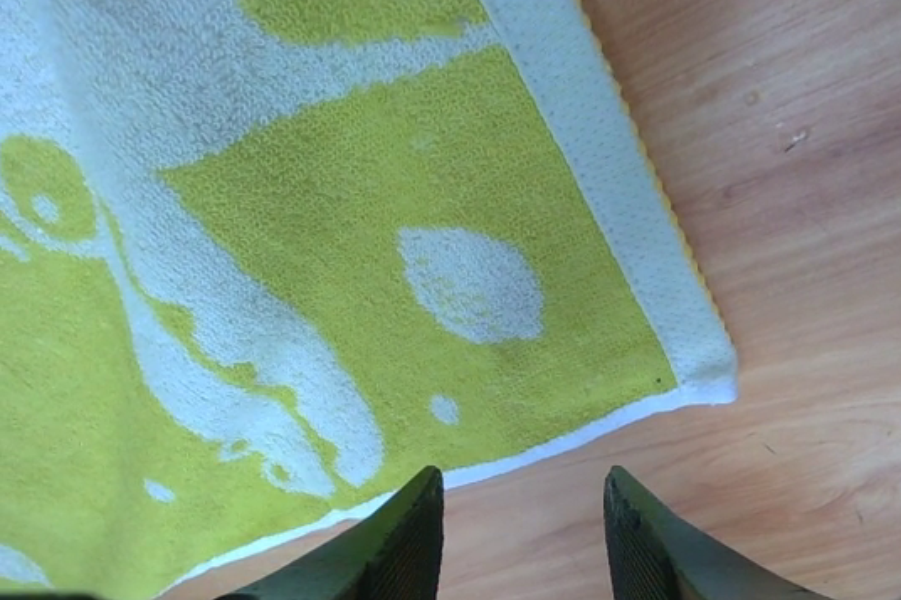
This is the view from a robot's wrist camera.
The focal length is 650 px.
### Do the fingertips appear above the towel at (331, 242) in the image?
no

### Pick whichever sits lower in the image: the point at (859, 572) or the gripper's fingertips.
the point at (859, 572)

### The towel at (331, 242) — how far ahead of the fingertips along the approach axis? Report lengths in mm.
45 millimeters

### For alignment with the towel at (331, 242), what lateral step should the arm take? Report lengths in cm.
left by 4.5 centimeters

